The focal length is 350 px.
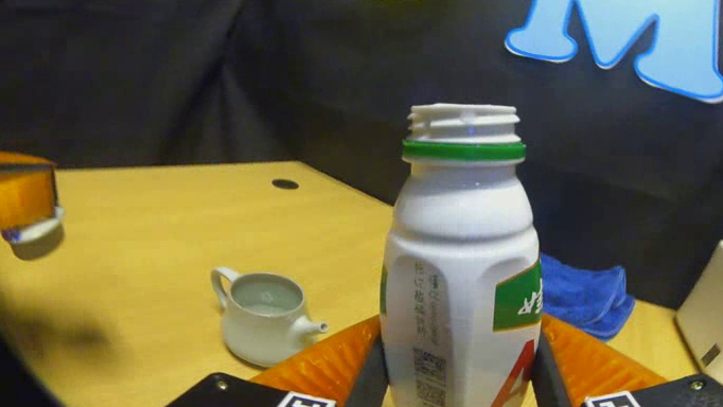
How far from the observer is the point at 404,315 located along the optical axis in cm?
9.3

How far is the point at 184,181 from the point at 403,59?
0.493 m

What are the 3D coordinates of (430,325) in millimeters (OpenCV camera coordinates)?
(17, 39, 87)

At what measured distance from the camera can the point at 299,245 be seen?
1.524 ft

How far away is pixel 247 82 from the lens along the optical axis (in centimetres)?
73.3

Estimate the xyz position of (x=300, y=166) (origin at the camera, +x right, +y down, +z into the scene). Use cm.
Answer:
(-15.6, -10.0, 83.9)

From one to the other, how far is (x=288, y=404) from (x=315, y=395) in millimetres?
13

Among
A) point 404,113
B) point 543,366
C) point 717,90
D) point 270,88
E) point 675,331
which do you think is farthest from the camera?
point 270,88

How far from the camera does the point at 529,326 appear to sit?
8.7 cm

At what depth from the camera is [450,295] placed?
0.263 ft

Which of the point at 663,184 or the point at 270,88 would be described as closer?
the point at 663,184

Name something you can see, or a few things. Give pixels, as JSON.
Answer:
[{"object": "teapot", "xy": [264, 316]}]

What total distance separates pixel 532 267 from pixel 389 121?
55.9 centimetres

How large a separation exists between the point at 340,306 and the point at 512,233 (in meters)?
0.298

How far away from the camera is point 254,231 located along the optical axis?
477 millimetres

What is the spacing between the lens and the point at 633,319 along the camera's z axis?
0.337m

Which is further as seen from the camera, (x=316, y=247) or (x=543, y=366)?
(x=316, y=247)

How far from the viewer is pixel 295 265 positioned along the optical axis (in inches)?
16.27
